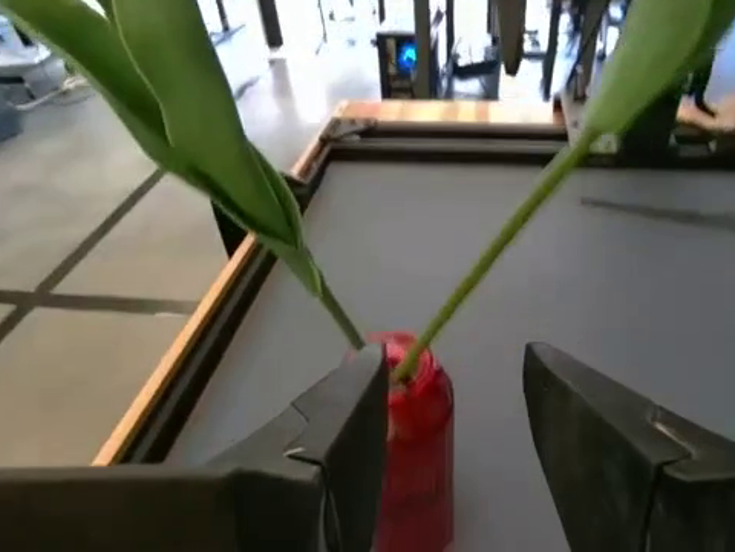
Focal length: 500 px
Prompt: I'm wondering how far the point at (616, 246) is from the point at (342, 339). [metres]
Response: about 0.262 m

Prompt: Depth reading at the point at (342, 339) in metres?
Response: about 0.383 m

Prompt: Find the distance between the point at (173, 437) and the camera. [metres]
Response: about 0.329 m

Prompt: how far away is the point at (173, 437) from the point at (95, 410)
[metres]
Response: about 1.291 m

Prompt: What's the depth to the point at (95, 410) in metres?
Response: about 1.427 m

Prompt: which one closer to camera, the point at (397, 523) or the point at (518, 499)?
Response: the point at (397, 523)

